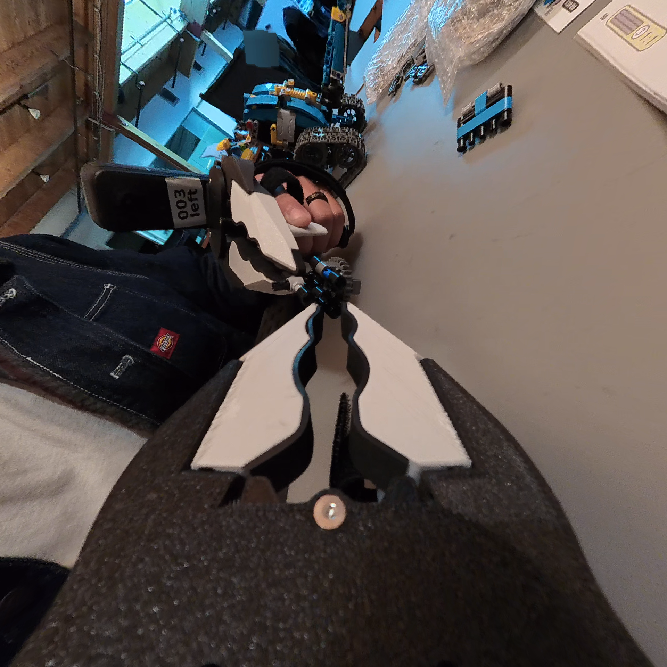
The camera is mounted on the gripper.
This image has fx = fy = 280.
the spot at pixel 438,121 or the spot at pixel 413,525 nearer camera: spot at pixel 413,525
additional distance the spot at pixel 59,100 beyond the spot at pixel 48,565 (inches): 155
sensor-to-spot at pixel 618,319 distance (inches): 4
